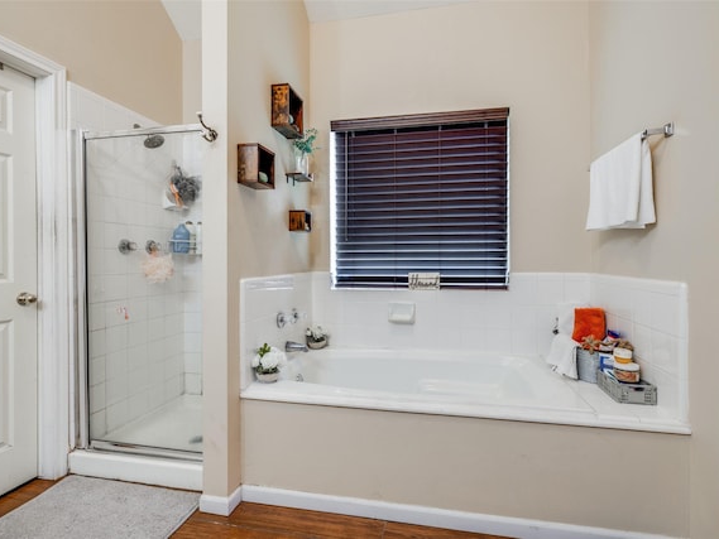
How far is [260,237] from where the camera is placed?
73.3 inches

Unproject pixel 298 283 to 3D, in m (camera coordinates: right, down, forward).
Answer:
(-0.38, 0.09, 2.29)

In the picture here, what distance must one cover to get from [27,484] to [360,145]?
254 cm

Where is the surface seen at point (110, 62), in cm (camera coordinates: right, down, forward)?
(-144, -120, 214)

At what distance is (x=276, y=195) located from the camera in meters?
2.04

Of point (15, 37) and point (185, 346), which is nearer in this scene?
point (15, 37)

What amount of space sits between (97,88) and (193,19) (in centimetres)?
100

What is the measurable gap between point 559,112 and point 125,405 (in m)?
3.04

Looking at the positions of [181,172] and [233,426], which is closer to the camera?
[233,426]

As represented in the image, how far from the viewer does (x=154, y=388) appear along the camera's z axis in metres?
2.24

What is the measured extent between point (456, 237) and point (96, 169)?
208 centimetres

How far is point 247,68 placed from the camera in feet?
5.67

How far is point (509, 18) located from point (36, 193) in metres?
2.78

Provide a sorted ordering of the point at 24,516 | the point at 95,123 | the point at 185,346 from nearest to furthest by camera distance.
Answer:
the point at 24,516 → the point at 95,123 → the point at 185,346

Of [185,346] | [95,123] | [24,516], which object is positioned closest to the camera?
[24,516]

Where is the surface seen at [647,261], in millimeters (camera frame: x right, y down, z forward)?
(1238, -32, 1534)

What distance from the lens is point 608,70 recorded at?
1.87m

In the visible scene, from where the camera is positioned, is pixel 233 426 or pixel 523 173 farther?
pixel 523 173

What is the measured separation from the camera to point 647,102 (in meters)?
1.53

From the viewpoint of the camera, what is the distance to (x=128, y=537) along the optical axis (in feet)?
4.69

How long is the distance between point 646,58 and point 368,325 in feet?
6.40

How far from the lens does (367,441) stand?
1.53 metres

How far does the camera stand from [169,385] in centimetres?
230
